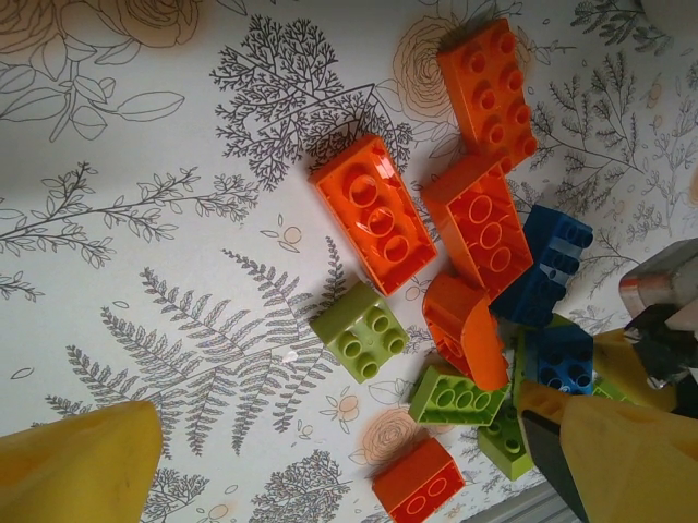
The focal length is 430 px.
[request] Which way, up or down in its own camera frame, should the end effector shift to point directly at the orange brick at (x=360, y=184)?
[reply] That's a move up.
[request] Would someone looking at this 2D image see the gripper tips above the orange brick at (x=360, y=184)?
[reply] No.
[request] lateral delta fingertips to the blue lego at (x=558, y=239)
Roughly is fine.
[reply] 4 in to the right to line up with the blue lego at (x=558, y=239).
